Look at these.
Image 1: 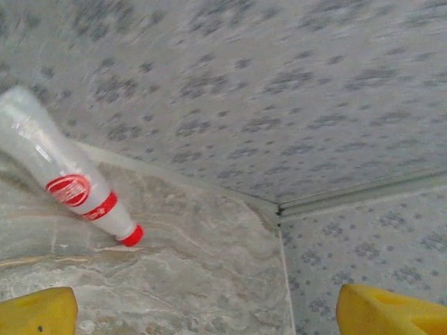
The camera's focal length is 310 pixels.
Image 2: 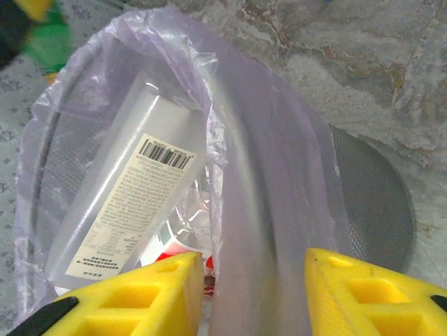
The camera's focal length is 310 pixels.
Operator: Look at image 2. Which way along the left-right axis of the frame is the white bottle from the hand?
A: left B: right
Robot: A
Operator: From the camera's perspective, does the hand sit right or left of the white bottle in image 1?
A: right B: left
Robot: A
